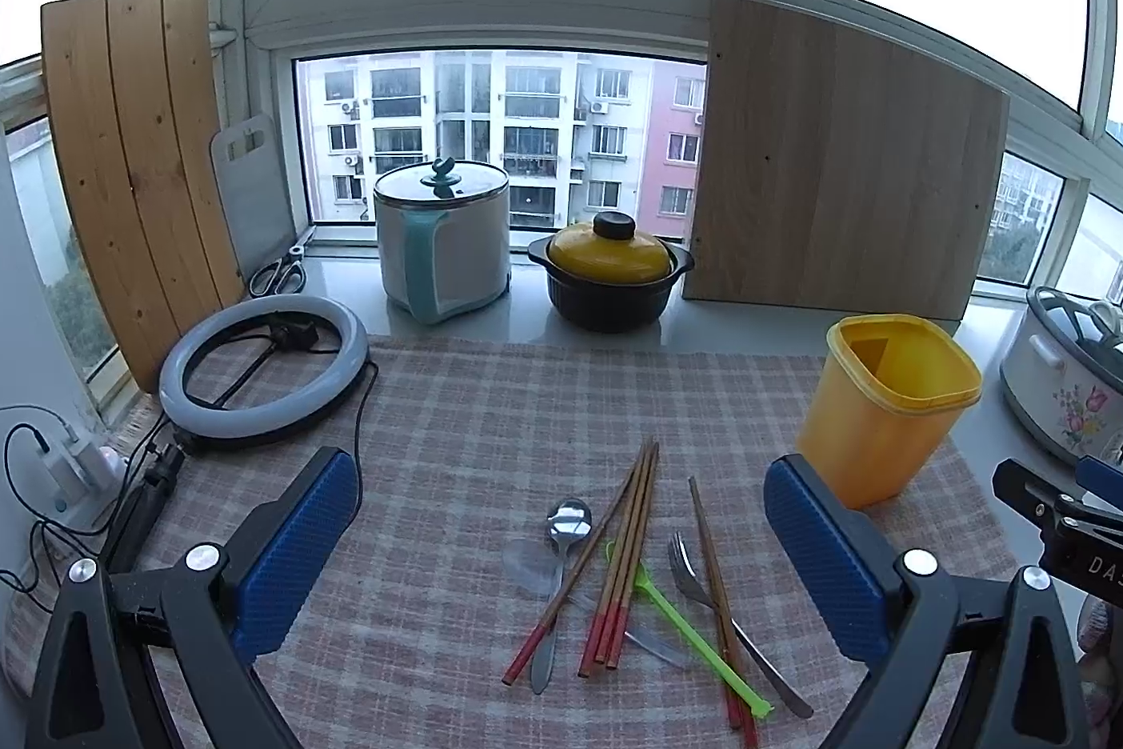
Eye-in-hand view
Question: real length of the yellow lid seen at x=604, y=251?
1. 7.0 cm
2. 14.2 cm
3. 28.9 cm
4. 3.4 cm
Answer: 2

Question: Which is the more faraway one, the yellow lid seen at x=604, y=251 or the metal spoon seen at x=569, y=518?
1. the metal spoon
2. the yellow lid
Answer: 2

